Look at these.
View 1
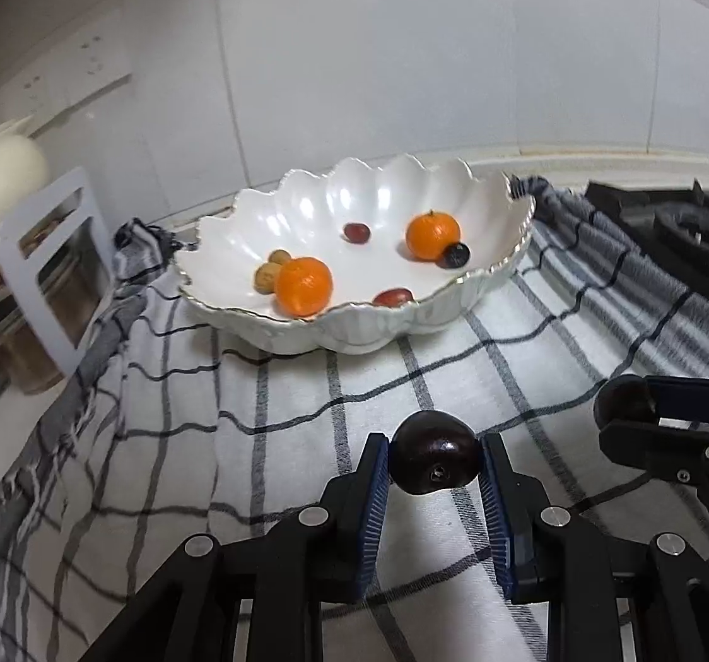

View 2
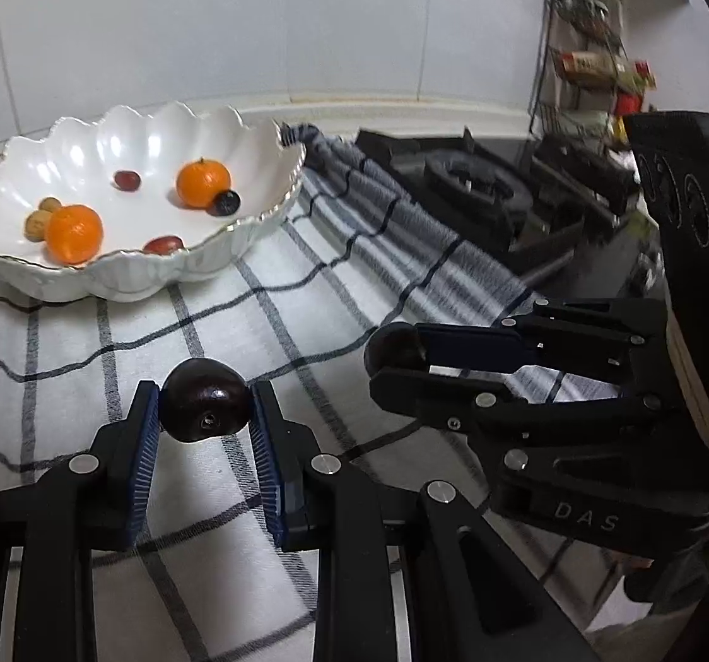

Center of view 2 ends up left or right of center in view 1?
Right
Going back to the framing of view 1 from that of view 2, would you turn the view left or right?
Left
